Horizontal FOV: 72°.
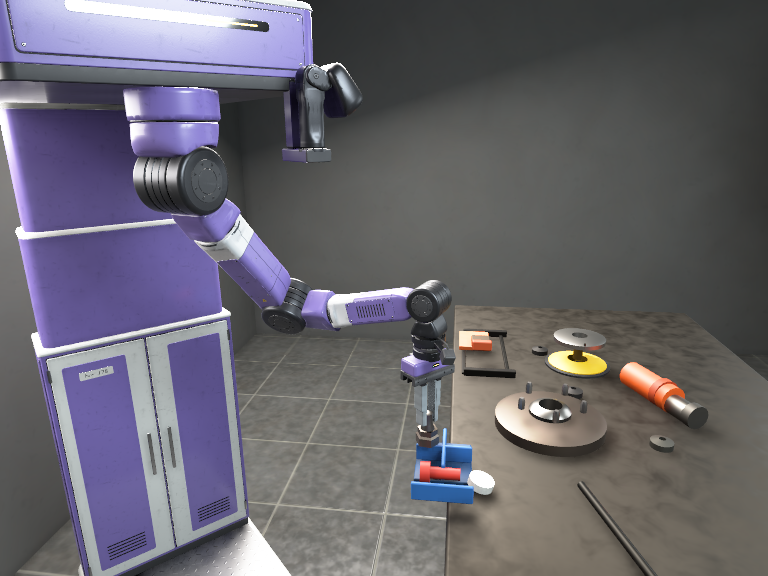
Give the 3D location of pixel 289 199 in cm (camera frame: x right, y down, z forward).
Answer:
(-66.4, -62.2, 371.7)

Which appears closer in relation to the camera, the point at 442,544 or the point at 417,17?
the point at 442,544

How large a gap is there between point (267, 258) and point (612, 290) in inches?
120.81

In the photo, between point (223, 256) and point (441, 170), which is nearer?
point (223, 256)

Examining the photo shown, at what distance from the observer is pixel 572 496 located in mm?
1047

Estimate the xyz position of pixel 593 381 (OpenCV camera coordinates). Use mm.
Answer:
(602, 269, 1521)

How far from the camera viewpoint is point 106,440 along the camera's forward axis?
4.778 ft

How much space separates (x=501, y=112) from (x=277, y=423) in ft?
7.618

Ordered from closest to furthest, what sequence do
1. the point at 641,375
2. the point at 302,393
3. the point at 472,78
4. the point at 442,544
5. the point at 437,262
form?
the point at 641,375 < the point at 442,544 < the point at 302,393 < the point at 472,78 < the point at 437,262

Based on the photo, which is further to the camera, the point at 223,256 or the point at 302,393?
the point at 302,393

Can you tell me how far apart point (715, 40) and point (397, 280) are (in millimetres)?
2407

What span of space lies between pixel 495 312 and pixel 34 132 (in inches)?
62.85

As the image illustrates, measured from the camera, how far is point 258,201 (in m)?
3.753

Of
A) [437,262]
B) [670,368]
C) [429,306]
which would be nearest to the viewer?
[429,306]

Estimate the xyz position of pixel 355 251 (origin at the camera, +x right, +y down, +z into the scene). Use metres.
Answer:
(-0.202, -0.259, 3.758)

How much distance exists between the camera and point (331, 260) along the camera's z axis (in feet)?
12.475

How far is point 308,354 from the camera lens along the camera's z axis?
365.6cm

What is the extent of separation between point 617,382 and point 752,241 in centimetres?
257.1

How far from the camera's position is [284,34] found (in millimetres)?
913

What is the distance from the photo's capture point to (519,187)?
3.478 meters

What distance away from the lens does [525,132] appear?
3377 millimetres

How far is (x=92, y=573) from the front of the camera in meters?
1.517

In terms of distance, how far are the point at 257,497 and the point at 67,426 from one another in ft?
3.393
